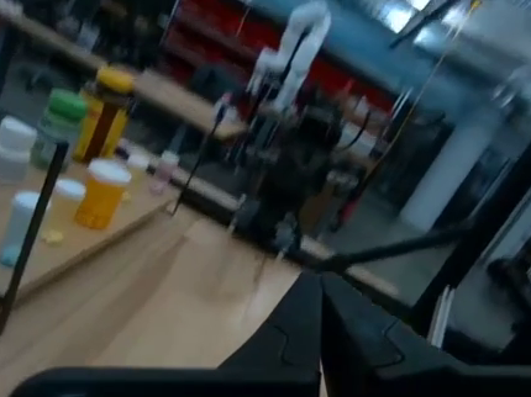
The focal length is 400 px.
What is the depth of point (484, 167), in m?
4.594
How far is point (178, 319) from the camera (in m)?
0.457
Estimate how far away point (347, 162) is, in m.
0.590
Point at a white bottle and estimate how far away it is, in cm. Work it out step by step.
Position in the image: (9, 160)
Edges: (4, 181), (20, 122)
Apparent span = √((20 − 4)² + (181 − 122)²) = 61 px
Physical span ≈ 6.8 cm
Distance from the camera = focal length × physical span ÷ apparent span = 400 × 6.8 ÷ 61 = 44.6 cm
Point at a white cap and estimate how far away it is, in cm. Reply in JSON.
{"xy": [105, 170], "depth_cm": 43.8}
